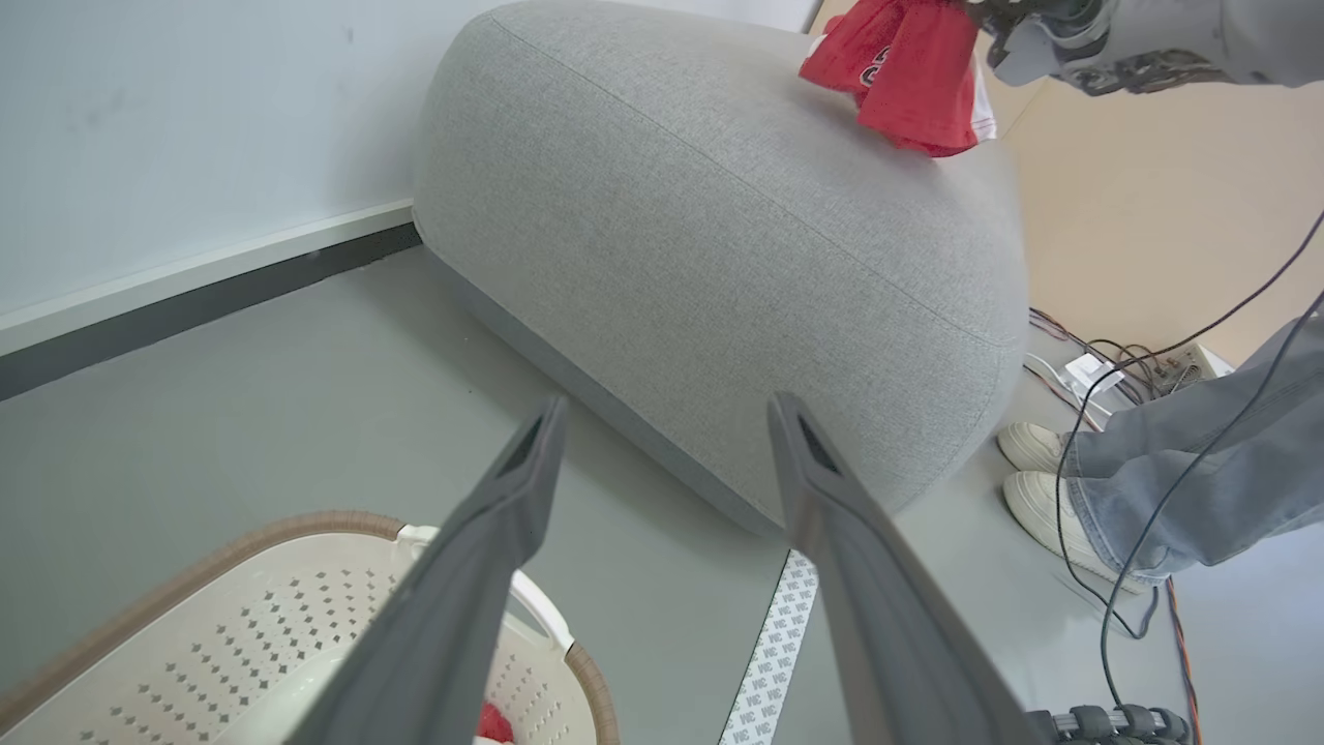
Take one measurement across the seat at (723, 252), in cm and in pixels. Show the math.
True span ≈ 53.8 cm
Edges: (429, 90), (1005, 408)
Apparent span = sqrt((1005 - 429)^2 + (408 - 90)^2) = 658 px
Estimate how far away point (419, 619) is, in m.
0.06
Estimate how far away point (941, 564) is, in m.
0.60
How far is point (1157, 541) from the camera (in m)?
0.61
